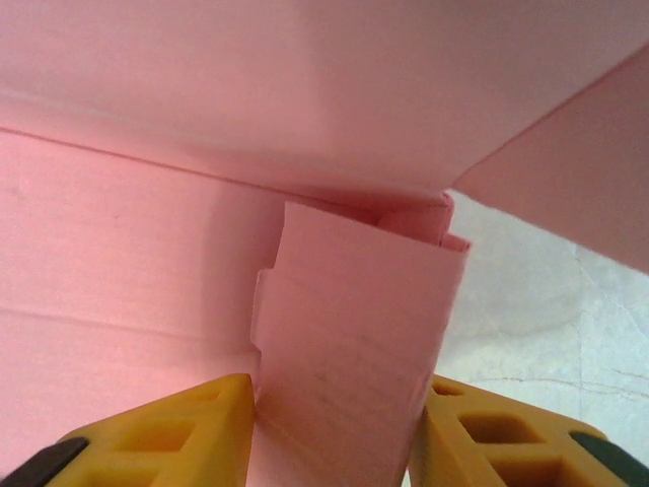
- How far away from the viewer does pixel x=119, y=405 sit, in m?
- Estimated at 0.106 m.
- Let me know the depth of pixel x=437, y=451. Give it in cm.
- Pixel x=437, y=451 sits about 6.6 cm away.
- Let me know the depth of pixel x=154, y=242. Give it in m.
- Depth: 0.098 m.
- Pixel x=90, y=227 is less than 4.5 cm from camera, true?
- No
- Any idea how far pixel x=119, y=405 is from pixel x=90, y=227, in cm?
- Best guess: 4.8 cm.
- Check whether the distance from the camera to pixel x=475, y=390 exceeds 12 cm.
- No
